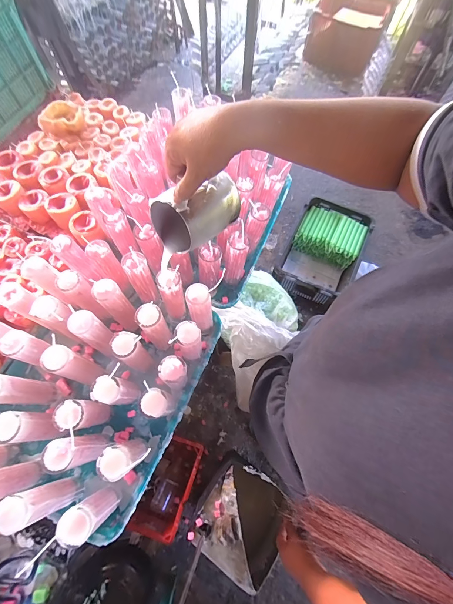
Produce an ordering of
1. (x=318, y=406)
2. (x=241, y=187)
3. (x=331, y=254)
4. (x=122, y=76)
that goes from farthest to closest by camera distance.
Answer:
1. (x=122, y=76)
2. (x=331, y=254)
3. (x=241, y=187)
4. (x=318, y=406)

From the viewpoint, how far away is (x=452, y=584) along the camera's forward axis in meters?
0.13

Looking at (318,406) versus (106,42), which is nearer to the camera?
(318,406)

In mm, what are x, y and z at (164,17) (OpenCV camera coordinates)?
(-408, -1880, 1893)

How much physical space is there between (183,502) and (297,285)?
99.5cm

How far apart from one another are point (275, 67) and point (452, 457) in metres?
2.11

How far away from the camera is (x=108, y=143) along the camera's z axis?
0.74 metres

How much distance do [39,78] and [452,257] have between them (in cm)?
143.3

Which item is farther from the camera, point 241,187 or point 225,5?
point 225,5

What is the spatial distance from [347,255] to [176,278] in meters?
1.15

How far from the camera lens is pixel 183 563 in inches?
42.04

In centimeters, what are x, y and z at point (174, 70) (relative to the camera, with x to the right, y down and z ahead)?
(-38.1, -170.9, 210.5)

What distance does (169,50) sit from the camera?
6.690 ft

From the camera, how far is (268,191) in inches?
23.89

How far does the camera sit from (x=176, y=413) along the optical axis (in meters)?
0.55

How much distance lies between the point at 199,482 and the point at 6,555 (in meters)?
0.78

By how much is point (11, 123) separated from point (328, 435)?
1396 millimetres

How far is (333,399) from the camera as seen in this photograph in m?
0.22

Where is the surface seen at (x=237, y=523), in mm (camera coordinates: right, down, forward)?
(30, 618, 775)

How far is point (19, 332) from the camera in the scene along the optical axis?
1.441 feet

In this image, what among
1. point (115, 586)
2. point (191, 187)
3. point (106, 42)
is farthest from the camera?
point (106, 42)

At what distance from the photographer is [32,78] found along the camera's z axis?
1022mm
